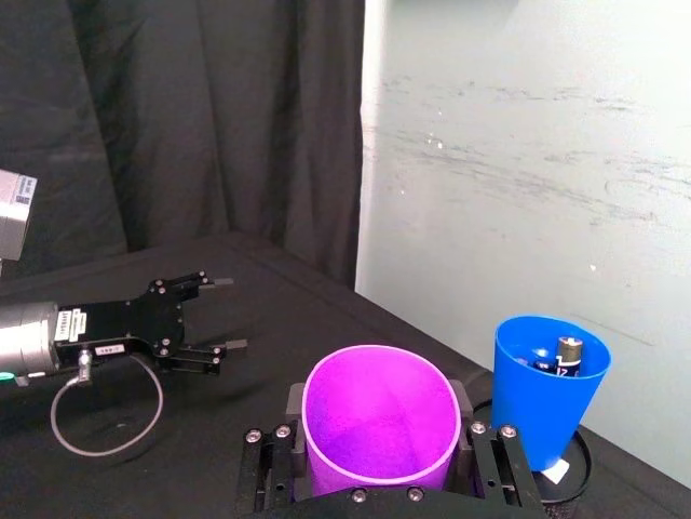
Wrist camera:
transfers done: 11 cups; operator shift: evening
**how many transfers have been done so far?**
11 cups

**Find the depth of the bright blue tapered plastic tumbler at (547, 396).**
The bright blue tapered plastic tumbler at (547, 396) sits about 22.9 centimeters away.

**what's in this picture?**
a gripper holds a bright purple-pink cup over a black-covered surface, with a blue cup holding batteries to the right and another robot gripper to the left.

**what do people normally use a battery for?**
it's used to power small electronic devices.

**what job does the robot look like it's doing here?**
handling cups

